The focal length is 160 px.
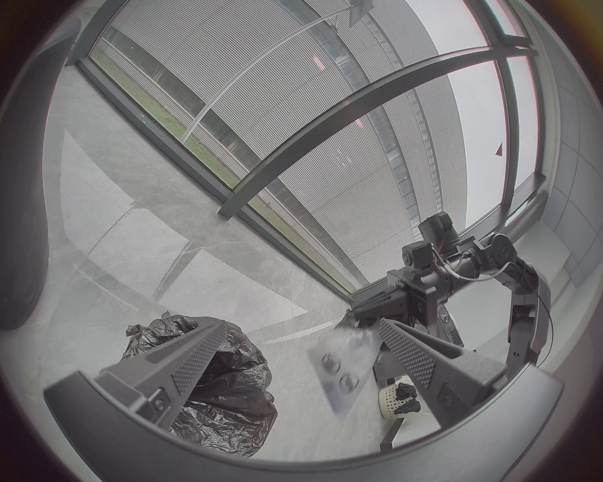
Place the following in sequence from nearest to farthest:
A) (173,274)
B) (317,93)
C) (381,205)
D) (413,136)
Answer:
1. (173,274)
2. (317,93)
3. (413,136)
4. (381,205)

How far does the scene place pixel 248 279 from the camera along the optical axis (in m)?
0.662

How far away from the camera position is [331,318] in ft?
3.608

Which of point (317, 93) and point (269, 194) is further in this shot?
point (269, 194)

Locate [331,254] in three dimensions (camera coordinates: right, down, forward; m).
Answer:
(0.211, 0.092, 1.151)

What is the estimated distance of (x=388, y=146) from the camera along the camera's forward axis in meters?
0.670

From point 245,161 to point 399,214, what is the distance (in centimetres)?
97.1

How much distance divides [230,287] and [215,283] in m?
0.062

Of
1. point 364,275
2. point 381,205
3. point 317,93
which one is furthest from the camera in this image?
point 364,275

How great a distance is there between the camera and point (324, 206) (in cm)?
87.9

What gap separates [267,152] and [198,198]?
0.375 meters

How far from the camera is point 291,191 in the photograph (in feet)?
2.628

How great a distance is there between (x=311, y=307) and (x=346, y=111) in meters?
0.998

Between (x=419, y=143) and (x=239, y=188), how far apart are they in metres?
0.936

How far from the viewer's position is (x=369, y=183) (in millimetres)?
802

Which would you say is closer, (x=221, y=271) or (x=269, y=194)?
(x=221, y=271)

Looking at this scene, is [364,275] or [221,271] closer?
[221,271]

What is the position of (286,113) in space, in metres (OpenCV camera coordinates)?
(-0.066, -0.545, 0.576)

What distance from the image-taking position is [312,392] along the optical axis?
0.564m

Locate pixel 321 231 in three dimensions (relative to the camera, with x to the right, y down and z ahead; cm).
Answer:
(11.6, -6.4, 99.6)

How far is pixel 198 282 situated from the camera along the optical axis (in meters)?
0.463

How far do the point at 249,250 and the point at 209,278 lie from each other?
279 mm

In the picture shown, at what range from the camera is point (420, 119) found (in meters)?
0.571
